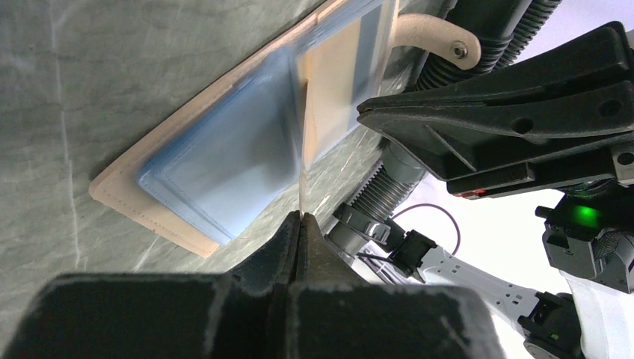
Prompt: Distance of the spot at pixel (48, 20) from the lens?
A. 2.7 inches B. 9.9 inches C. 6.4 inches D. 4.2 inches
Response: A. 2.7 inches

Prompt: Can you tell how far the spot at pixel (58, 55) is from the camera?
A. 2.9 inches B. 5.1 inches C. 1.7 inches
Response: A. 2.9 inches

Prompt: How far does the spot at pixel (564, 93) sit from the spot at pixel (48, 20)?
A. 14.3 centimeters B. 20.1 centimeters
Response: B. 20.1 centimeters

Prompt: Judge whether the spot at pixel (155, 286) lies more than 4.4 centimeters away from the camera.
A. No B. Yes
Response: A. No

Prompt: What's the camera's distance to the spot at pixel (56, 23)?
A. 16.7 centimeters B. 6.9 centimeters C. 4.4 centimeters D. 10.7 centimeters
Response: B. 6.9 centimeters

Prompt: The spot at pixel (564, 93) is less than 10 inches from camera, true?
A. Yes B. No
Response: A. Yes

